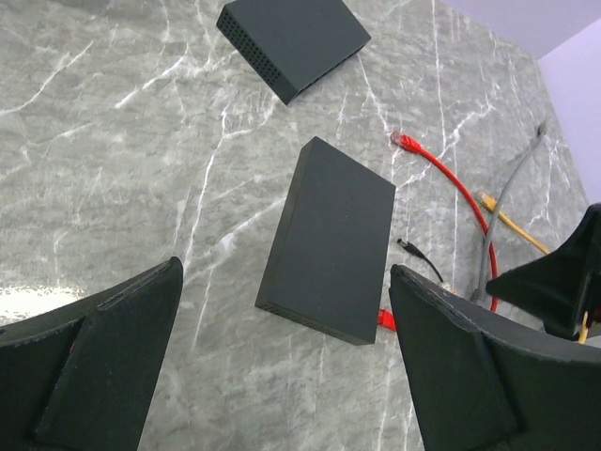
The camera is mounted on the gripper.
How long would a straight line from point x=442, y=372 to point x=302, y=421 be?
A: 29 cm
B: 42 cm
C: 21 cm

C: 21 cm

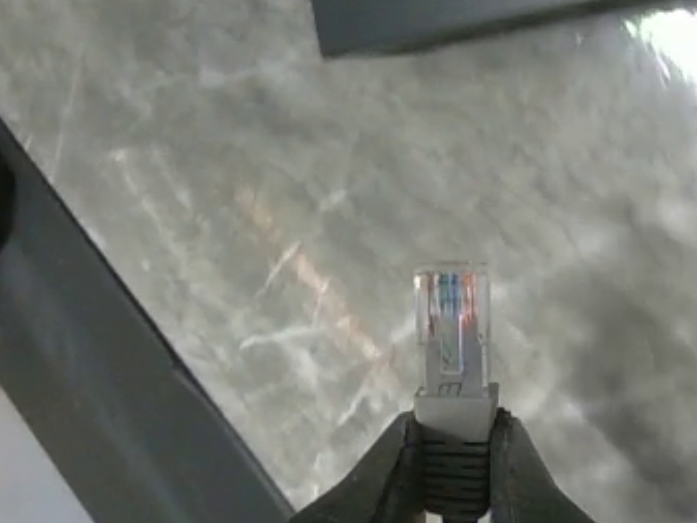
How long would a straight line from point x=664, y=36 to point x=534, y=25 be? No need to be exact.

3 cm

